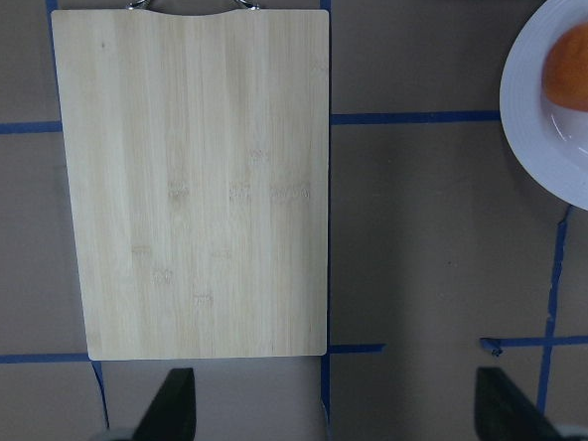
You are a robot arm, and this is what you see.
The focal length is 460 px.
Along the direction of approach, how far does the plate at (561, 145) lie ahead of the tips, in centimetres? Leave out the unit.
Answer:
29.5
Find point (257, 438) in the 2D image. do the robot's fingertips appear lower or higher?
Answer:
higher
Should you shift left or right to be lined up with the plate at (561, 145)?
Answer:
right
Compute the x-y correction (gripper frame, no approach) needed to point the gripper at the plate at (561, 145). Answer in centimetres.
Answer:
24.0 right / 9.1 up
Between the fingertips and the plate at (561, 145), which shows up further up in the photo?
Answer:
the plate at (561, 145)
